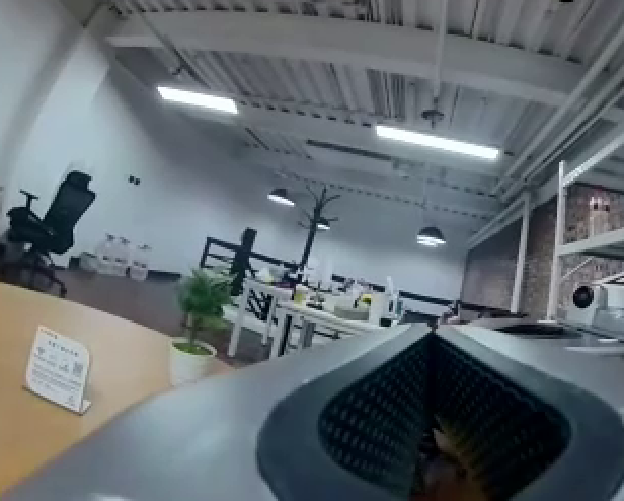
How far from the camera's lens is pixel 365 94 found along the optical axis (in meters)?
3.263

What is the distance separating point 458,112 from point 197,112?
163.60 inches

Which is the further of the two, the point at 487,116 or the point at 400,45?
the point at 487,116

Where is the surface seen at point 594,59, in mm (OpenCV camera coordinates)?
(2116, -1449, 1366)

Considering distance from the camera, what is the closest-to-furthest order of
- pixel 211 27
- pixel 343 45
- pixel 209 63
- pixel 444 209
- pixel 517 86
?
pixel 517 86 < pixel 343 45 < pixel 211 27 < pixel 209 63 < pixel 444 209

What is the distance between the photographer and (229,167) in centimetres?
597.0

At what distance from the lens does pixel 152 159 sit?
16.189 ft

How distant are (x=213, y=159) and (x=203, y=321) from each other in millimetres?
5594

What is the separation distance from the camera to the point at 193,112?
496.2 centimetres

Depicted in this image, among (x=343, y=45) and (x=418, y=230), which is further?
(x=418, y=230)

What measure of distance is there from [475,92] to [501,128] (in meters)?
0.737

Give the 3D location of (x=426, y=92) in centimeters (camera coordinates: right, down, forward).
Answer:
(112.3, -165.6, 276.2)

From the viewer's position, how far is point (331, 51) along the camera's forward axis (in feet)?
7.275

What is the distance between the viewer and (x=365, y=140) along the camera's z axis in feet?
13.321

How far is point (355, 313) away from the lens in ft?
7.809

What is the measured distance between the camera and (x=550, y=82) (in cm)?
157.2

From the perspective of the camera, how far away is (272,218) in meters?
5.478

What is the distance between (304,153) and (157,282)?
319.2cm

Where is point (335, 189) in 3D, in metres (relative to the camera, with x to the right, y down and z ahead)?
(0.362, -1.002, 5.130)

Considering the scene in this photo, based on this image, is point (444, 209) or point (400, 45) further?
point (444, 209)

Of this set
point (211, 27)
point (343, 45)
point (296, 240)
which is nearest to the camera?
point (343, 45)

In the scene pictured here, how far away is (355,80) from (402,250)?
2733 mm

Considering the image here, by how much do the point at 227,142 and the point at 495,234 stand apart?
16.890 ft
